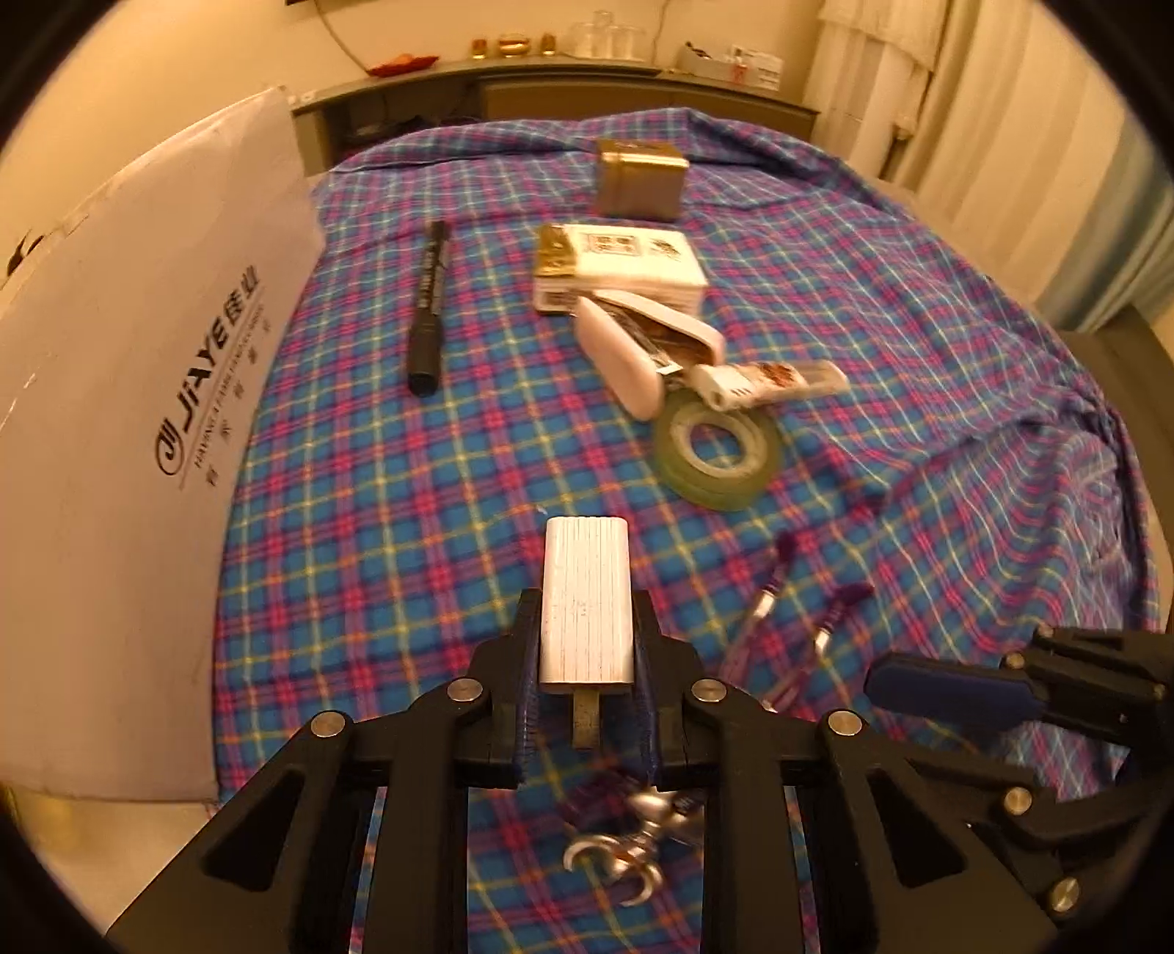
(1) Hey, how wide's the white ribbed block, in meters? Don't guess: give 'N/A' if it isn't shown.
Solution: 0.021 m
(2) Where in the image do you see the tape roll, and how far from the camera (in meters)? Don't guess: give 'N/A' if it isn't shown.
Solution: (719, 448), 0.161 m
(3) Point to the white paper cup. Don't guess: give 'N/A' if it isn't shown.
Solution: N/A
